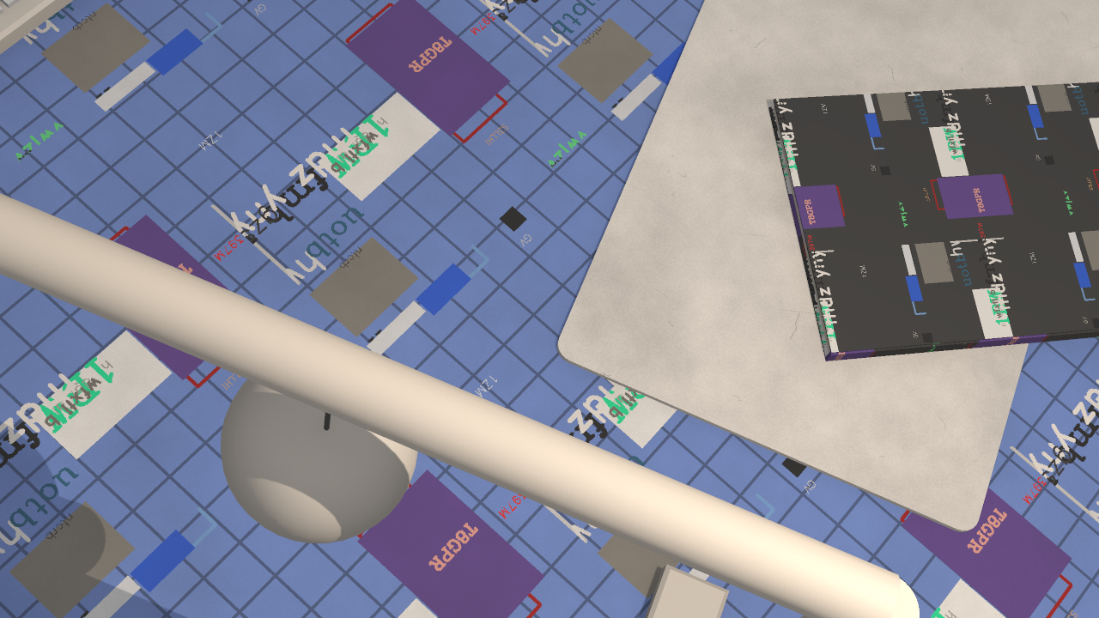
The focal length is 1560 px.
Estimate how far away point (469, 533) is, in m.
0.688
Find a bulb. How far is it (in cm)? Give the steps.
Location: (309, 468)
Endpoints: (221, 439), (391, 511)
Size in the image = sqrt((391 - 221)^2 + (511 - 439)^2) = 185 px
Actual size: about 5.2 cm
Distance from the camera = focal length * actual size / size in the image = 1560 * 5.2 / 185 = 43.8 cm
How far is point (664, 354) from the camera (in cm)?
73.3
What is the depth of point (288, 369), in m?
0.380
